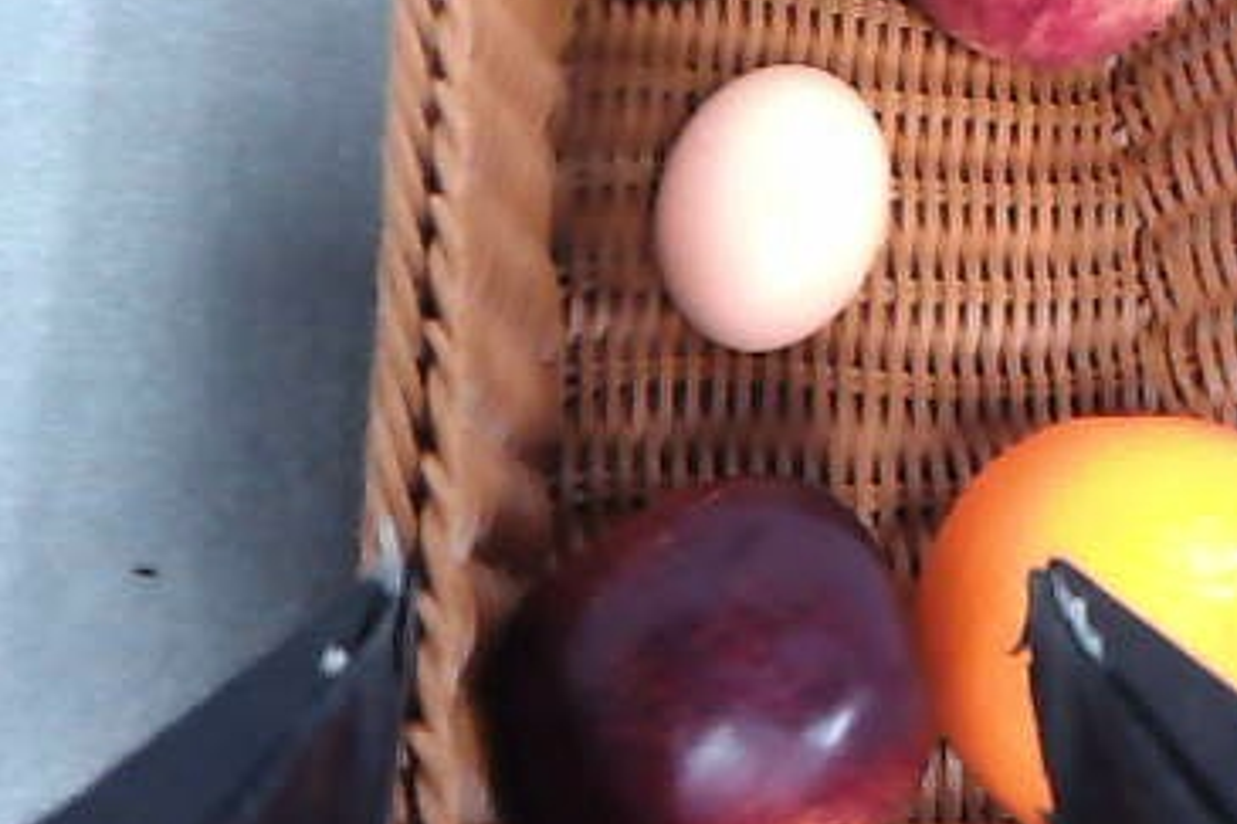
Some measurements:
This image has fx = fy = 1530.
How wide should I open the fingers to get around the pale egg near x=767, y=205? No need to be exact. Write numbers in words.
four centimetres

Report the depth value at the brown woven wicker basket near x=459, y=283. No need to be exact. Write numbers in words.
twenty-four centimetres

